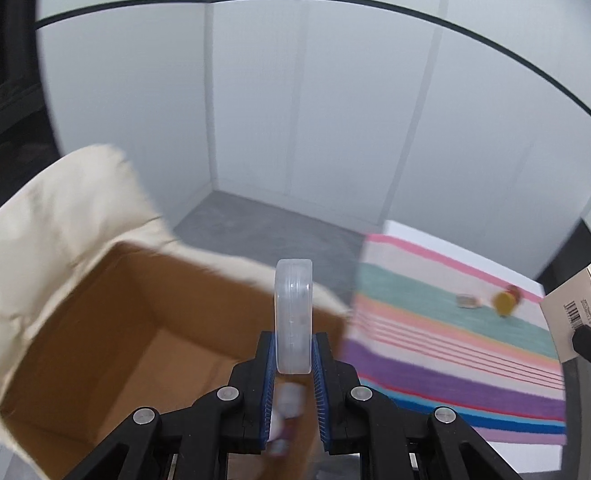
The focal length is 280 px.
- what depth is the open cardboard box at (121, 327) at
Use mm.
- around 336 mm
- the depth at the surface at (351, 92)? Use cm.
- around 92.0 cm
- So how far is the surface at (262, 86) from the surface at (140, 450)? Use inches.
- around 47.4 in
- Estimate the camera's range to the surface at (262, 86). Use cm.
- around 102.3 cm
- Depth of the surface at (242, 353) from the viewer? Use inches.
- around 15.1 in
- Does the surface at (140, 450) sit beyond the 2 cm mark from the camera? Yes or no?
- yes
